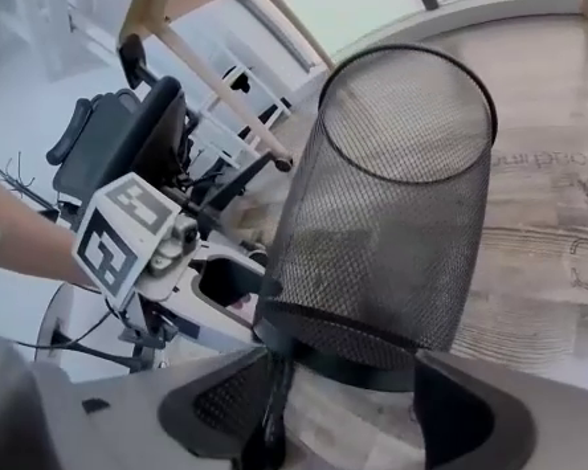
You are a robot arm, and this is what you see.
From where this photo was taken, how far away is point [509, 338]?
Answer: about 12.0 cm
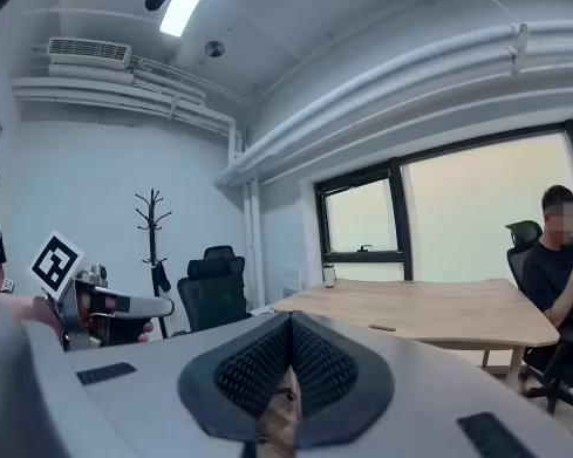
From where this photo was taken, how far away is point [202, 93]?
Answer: about 177.4 cm
